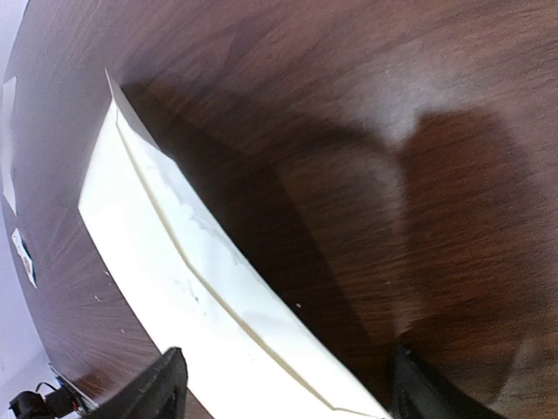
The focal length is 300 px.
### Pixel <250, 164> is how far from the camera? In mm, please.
Roughly 110 mm from the viewpoint.

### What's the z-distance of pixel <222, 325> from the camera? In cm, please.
It's 13.1 cm away.

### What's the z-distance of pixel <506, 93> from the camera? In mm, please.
I'd estimate 63 mm.

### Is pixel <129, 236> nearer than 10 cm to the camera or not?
No.

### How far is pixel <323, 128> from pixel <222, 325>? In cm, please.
Around 9.9 cm.

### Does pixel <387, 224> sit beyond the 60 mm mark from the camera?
Yes.

